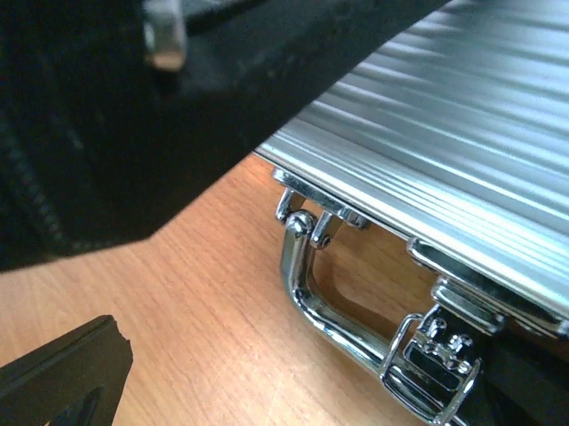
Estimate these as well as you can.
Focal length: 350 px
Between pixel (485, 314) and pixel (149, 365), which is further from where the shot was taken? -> pixel (149, 365)
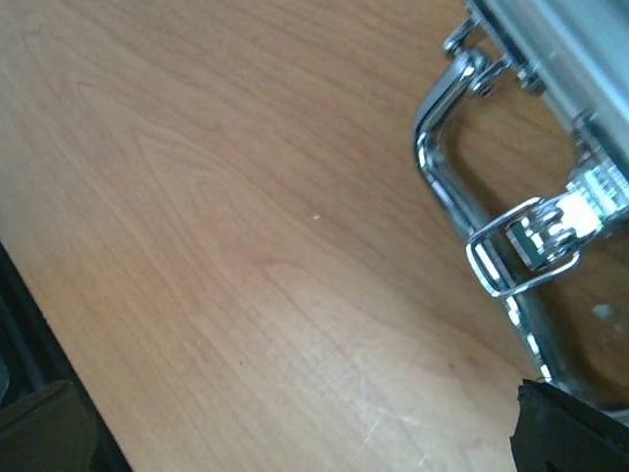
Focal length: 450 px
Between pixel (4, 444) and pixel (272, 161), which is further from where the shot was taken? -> pixel (272, 161)
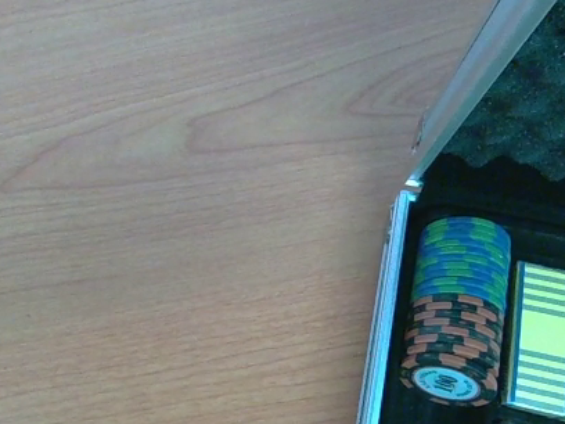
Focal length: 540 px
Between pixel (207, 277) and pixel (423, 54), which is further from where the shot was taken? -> pixel (423, 54)
